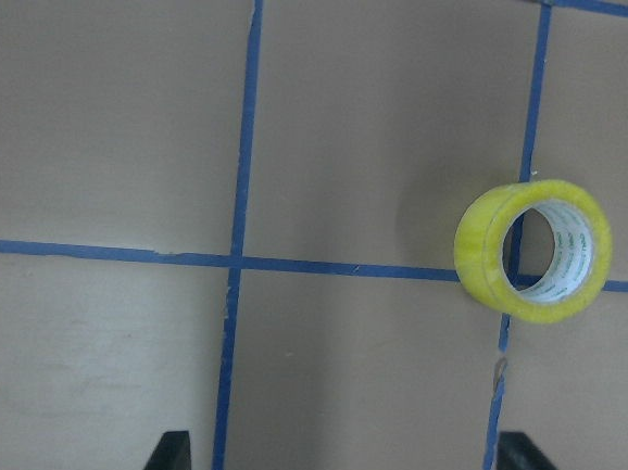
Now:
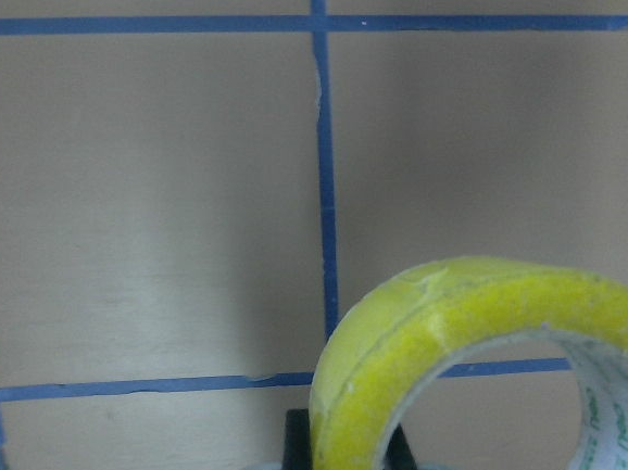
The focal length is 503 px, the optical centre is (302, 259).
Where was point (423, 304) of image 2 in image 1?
moved
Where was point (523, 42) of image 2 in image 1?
out of view
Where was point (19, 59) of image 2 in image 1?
out of view
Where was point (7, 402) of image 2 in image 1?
out of view
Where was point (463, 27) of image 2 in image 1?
out of view
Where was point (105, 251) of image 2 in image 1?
out of view
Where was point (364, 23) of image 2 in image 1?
out of view
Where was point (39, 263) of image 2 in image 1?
out of view
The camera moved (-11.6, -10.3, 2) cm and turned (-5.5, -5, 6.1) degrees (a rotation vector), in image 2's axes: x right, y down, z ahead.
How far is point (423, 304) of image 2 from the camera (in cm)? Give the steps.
In image 1: it moved, so can't triangulate
Depth: about 12.9 cm
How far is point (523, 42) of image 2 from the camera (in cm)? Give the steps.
In image 1: out of view, so can't triangulate
Depth: about 33.3 cm
